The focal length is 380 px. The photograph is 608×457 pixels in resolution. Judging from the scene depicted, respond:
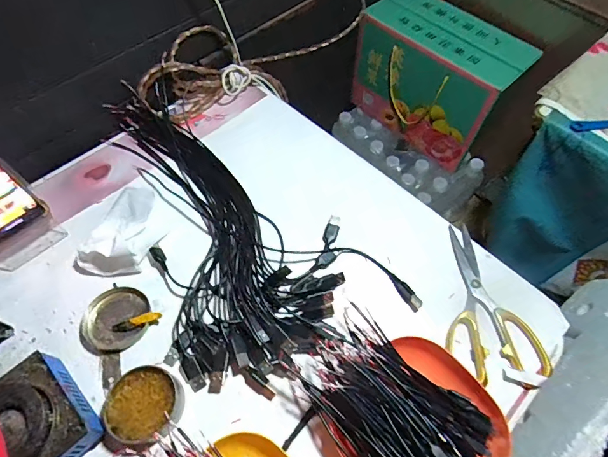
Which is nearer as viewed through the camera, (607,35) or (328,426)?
(328,426)

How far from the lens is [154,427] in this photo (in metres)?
0.340

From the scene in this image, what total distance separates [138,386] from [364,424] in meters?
0.215

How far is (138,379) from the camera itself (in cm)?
37.1

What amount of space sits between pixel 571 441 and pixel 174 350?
439 millimetres

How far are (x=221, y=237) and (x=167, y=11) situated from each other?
0.307 m

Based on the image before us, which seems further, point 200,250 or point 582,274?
point 582,274

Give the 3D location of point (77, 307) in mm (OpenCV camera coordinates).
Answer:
(-248, 87, 422)

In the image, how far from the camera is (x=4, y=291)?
1.417ft

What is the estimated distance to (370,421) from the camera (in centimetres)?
32.3

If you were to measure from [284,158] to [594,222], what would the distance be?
0.492 m

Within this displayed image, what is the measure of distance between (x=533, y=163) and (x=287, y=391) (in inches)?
20.39

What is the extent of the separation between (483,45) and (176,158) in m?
0.606

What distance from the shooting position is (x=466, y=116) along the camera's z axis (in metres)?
0.729

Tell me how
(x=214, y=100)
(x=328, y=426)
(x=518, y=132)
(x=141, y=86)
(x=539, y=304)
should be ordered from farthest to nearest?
(x=518, y=132) > (x=214, y=100) > (x=141, y=86) > (x=539, y=304) > (x=328, y=426)

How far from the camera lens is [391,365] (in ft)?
1.140

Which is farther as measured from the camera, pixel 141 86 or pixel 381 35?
pixel 381 35

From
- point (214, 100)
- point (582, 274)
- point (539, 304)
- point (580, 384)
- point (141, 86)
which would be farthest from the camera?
point (582, 274)

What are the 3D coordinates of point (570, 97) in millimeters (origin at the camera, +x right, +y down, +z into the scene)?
(400, -196, 551)

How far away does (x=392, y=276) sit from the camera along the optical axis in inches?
16.91

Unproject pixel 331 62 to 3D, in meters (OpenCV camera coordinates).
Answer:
(0.064, -0.388, 0.873)

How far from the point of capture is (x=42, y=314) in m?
0.418

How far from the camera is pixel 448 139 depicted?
2.618 feet
